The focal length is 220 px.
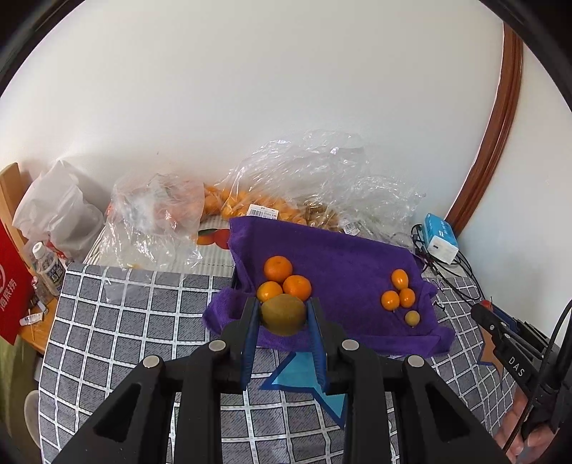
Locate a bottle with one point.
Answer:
[47,266]

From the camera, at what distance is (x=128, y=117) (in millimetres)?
316

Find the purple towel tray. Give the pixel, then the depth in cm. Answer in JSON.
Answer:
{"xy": [343, 261], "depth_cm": 39.0}

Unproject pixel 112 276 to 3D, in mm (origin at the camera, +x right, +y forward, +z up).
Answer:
(-249, 250, -42)

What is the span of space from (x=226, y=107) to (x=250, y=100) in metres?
0.047

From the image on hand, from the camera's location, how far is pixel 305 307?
0.119m

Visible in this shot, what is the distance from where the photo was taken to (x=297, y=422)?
0.185m

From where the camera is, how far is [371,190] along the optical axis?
1.414ft

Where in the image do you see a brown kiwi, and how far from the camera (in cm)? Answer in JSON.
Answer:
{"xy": [282, 314], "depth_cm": 11.0}

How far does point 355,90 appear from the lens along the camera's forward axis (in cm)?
34.8

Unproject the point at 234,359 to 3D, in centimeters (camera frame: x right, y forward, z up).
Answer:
(-1.7, 7.1, -4.1)

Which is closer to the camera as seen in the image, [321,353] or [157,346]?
[321,353]

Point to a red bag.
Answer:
(11, 289)

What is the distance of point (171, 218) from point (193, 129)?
201 mm

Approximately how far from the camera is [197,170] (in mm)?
430

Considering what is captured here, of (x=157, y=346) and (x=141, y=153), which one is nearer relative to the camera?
(x=157, y=346)

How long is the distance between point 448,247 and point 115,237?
702mm

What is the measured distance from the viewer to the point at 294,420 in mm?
186

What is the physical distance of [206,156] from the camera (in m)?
0.415

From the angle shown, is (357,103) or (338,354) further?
(357,103)

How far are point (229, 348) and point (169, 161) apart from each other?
46.0cm
